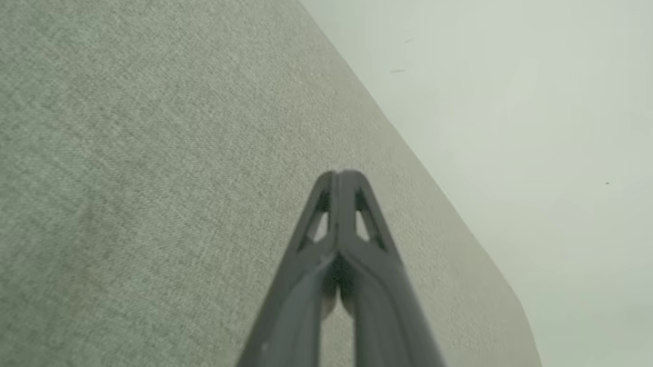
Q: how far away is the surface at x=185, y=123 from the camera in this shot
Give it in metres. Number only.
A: 0.183
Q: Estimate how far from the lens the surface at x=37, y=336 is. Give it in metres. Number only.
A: 0.116
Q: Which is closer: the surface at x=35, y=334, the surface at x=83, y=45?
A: surface at x=35, y=334
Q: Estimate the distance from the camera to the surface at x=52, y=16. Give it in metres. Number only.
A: 0.144
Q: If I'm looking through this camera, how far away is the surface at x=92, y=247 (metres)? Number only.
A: 0.134
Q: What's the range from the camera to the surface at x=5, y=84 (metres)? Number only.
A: 0.124
